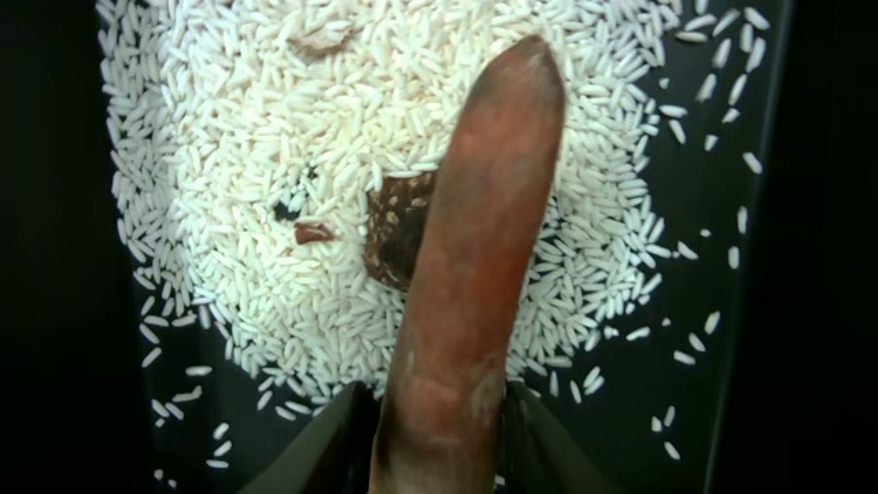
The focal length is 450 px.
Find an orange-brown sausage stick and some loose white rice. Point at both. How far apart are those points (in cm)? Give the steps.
Orange-brown sausage stick: pixel (472, 235), depth ≈ 7.8 cm
Loose white rice: pixel (235, 163), depth ≈ 11.2 cm
Offset in the image plane ≈ 6.1 cm
Depth offset = 11.2 - 7.8 = 3.4 cm
Straight-line distance = √(offset in the image plane² + depth offset²) = √(6.1² + 3.4²) = 7.0 cm
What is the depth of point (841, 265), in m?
0.094
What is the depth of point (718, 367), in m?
0.121
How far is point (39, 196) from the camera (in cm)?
10.0
